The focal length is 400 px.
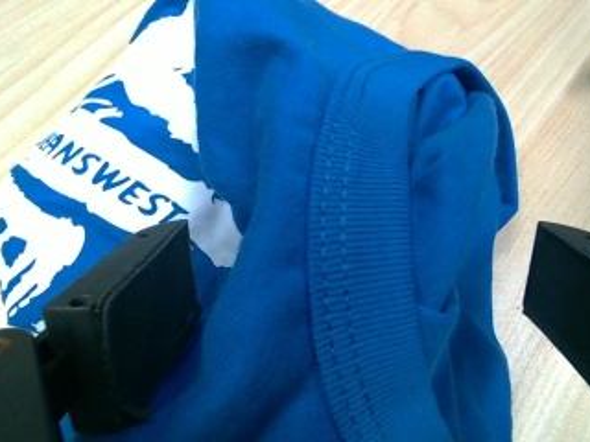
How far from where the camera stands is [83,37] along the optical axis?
0.18m

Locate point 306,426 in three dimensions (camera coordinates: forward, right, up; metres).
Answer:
(0.063, 0.002, -0.033)

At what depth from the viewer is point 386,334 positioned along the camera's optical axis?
63 mm

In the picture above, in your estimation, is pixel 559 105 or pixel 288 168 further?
pixel 559 105

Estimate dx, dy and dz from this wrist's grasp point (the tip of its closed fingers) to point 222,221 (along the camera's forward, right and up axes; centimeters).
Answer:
(0.3, -3.9, 0.7)

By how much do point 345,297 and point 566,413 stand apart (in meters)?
0.10

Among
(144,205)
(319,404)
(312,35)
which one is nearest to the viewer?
(319,404)

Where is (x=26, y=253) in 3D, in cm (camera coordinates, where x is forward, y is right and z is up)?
(11.0, -7.0, -0.8)

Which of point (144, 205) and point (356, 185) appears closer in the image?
point (356, 185)

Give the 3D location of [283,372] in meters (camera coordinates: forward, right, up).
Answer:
(0.063, -0.002, -0.024)

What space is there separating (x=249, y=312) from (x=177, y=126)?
68mm

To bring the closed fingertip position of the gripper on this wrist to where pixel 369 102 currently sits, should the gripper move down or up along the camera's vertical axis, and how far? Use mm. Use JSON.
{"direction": "up", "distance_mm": 31}

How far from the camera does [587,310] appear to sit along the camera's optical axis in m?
0.07

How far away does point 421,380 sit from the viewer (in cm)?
6.5

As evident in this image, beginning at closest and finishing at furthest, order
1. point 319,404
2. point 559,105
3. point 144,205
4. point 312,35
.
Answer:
point 319,404
point 312,35
point 144,205
point 559,105

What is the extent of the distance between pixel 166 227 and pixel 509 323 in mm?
109

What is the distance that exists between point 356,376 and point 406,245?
0.02 meters

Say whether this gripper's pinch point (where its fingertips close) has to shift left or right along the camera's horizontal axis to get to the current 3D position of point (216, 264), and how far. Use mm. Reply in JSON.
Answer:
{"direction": "left", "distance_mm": 41}

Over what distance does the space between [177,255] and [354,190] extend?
43mm

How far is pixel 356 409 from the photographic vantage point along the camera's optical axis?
0.06m

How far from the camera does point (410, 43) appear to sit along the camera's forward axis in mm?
176

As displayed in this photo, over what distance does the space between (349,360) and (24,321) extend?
0.293ft

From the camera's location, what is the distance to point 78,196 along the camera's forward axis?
11.2 cm

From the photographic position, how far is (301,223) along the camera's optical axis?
65 mm

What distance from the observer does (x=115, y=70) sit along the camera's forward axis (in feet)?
0.41

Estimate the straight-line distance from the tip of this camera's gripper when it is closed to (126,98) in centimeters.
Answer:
8.1
